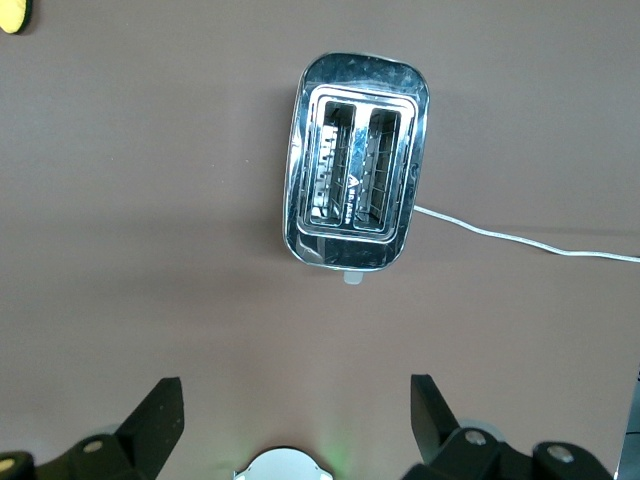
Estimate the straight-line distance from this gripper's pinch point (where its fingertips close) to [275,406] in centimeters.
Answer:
60.4

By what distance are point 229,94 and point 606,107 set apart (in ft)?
1.992

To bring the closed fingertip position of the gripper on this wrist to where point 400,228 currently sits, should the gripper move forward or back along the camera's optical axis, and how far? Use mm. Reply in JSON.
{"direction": "forward", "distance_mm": 306}

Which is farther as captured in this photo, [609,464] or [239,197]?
[609,464]

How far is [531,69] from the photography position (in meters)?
0.607

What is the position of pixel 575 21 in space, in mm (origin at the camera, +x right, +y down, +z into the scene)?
(393, -341, 595)

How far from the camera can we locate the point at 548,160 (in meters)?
0.639

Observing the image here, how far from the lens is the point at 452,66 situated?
1.970 ft

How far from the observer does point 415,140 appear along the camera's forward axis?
0.448 metres

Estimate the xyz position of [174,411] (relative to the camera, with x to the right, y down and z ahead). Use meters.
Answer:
(-0.055, 0.063, 0.142)

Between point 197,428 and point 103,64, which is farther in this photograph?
point 197,428

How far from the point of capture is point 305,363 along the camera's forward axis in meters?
0.696

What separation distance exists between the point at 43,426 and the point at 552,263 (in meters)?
0.959

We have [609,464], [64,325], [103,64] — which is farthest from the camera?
[609,464]

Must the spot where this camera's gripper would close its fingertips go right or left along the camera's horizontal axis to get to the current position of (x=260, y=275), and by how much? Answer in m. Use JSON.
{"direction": "left", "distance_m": 0.094}

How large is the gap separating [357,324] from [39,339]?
0.550 metres

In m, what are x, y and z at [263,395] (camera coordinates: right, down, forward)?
(-0.107, 0.281, 0.705)

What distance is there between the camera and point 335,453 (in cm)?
73.8

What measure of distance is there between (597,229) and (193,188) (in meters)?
0.691

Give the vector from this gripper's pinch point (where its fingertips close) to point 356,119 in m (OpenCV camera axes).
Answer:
(0.050, -0.201, 0.283)

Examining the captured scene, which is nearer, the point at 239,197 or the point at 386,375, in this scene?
the point at 239,197

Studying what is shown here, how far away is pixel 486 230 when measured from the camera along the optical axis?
0.659m

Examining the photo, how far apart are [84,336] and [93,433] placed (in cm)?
19.3

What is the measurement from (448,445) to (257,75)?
0.592 meters

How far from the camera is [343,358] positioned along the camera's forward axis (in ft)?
2.286

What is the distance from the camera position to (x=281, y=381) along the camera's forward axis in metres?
0.700

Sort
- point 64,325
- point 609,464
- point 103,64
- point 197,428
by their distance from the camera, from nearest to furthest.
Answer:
point 103,64, point 64,325, point 197,428, point 609,464
